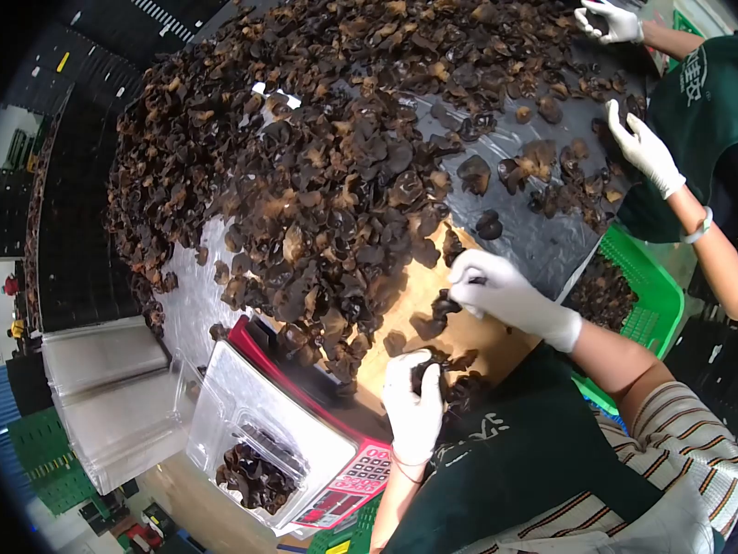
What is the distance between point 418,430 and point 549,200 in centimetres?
32.9

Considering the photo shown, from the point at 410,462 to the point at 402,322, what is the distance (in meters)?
0.18

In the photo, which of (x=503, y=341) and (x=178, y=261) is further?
(x=178, y=261)

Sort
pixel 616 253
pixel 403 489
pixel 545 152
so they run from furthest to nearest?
1. pixel 616 253
2. pixel 545 152
3. pixel 403 489

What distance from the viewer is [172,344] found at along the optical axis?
1.524ft

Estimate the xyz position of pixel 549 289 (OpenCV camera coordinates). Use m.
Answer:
(0.235, 0.016, 0.318)

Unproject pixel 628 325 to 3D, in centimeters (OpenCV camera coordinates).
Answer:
(82.2, 15.0, 61.4)

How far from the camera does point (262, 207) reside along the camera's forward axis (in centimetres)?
33.0

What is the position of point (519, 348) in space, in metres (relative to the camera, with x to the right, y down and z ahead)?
(0.198, 0.096, 0.330)

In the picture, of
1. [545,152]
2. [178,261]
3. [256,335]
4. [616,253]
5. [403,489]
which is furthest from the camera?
[616,253]

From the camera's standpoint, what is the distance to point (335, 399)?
384 millimetres

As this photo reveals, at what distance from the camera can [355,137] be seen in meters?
0.33

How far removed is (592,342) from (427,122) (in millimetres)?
349

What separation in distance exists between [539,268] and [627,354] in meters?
0.16

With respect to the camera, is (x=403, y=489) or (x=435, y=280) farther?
(x=435, y=280)

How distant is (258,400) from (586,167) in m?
0.54

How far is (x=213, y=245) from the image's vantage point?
0.43 metres

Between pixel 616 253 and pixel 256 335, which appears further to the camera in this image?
pixel 616 253

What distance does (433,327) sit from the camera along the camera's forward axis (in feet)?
1.11

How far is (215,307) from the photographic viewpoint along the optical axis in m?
0.43

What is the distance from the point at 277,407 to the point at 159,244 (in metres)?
0.37

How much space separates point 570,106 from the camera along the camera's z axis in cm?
29.4

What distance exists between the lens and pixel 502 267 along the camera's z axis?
270mm
